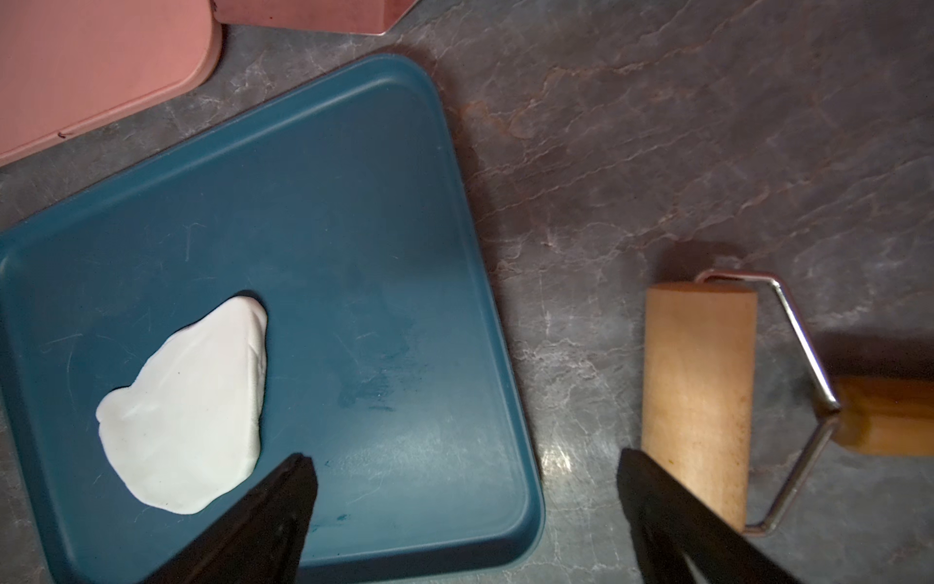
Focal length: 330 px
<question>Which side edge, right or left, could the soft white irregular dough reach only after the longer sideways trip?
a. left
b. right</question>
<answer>b</answer>
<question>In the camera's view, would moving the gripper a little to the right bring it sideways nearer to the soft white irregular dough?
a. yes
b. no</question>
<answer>b</answer>
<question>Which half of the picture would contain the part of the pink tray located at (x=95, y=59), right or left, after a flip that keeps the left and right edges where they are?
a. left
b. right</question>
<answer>a</answer>
